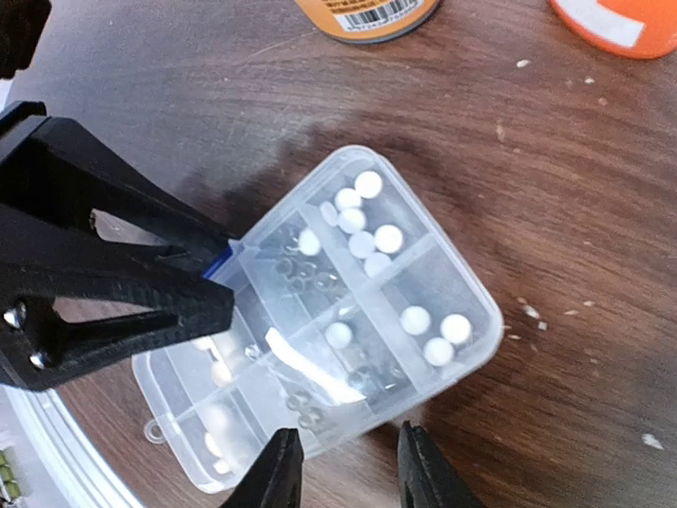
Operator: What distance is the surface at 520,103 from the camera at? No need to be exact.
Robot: 9cm.
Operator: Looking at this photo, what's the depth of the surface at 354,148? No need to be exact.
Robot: 10cm.
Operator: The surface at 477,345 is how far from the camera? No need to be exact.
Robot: 8cm.
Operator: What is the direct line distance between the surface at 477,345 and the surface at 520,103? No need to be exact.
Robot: 7cm.
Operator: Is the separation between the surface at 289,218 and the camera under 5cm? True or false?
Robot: False.
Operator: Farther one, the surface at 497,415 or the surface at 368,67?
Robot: The surface at 368,67.
